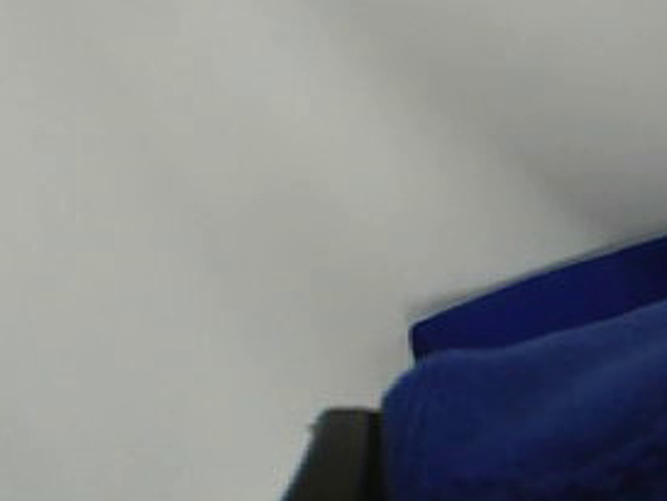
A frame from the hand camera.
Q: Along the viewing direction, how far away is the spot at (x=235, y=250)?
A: 48.8 cm
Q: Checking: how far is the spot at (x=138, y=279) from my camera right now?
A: 48.9 cm
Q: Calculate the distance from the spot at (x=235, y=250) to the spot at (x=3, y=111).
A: 11.7 cm
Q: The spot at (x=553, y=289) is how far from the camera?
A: 47.0 cm
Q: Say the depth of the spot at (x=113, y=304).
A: 48.8 cm
